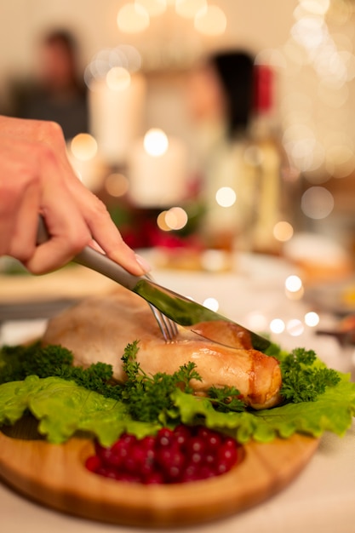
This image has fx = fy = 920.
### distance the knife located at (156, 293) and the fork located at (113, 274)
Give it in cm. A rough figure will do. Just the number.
4

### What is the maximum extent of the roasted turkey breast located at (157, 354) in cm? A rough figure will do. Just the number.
19

